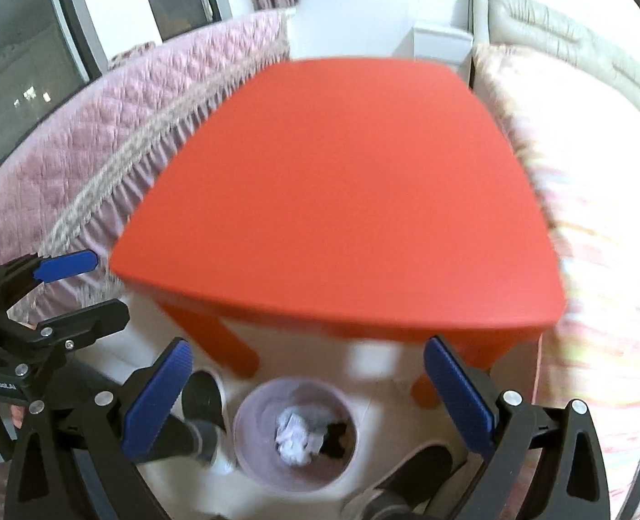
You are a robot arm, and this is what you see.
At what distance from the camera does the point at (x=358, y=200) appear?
Looks like 11.2 inches.
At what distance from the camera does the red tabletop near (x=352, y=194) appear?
Looks like 11.5 inches.
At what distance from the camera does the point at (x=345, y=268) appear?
Looks like 9.4 inches.
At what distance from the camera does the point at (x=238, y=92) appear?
Looks like 21.2 inches.
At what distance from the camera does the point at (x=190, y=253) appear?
Looks like 10.6 inches.
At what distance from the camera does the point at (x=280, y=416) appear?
Looks like 21.5 inches.
